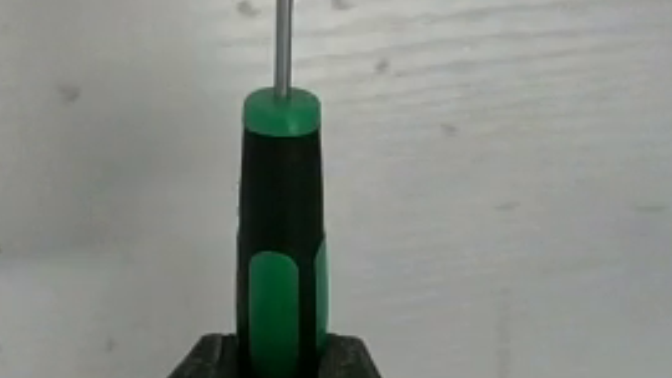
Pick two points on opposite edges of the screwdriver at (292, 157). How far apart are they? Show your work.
Real size ≈ 1.0 cm
Edge pixels: (243, 157), (320, 158)
Size in the image = √((320 - 243)² + (158 - 157)²) = 77 px
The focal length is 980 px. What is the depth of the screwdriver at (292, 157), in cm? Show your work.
Depth = focal length · real size / size in the image = 980 · 1.0 / 77 = 12.7 cm
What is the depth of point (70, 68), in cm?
19.3
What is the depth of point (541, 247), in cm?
23.7
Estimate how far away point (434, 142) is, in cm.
21.9
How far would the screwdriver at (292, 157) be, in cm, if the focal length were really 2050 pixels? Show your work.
Depth = focal length · real size / size in the image = 2050 · 1.0 / 77 = 26.6 cm
